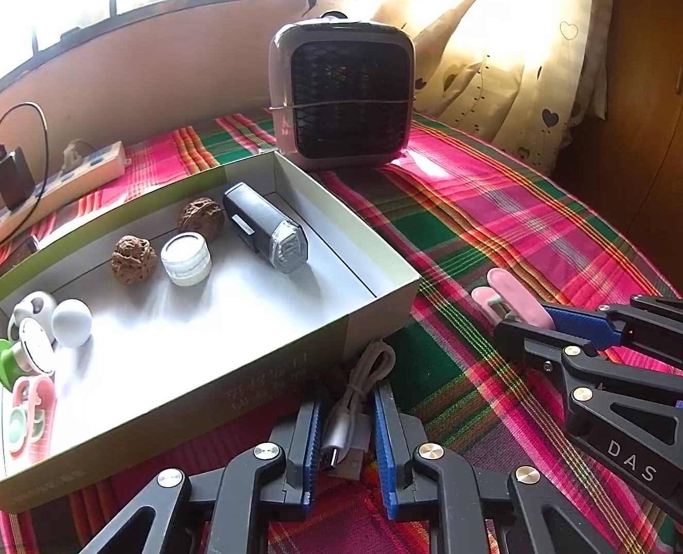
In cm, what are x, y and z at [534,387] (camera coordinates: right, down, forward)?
(9.4, 5.1, 12.7)

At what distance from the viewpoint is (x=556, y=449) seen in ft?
0.341

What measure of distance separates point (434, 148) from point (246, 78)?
31.9 cm

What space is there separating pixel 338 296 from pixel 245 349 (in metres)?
0.054

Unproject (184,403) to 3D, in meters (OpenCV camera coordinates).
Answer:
(-0.050, 0.039, 0.087)

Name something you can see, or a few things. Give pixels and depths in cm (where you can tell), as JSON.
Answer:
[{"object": "white cable", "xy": [354, 408]}, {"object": "tablecloth", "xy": [475, 228], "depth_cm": 21.6}, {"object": "box", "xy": [382, 298], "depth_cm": 11.8}]

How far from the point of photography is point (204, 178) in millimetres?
188

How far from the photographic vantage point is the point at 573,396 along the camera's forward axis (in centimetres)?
7.6

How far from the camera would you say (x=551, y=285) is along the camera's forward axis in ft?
0.585

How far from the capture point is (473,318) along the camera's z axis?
0.156 meters

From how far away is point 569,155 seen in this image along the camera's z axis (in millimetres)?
695

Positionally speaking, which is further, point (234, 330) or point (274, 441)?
point (234, 330)

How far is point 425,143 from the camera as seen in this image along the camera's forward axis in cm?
33.8

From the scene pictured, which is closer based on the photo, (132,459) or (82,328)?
(132,459)

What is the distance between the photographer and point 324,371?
0.128 m

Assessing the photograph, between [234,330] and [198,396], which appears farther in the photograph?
[234,330]

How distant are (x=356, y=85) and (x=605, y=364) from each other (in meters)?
0.232

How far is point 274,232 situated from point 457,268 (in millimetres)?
108
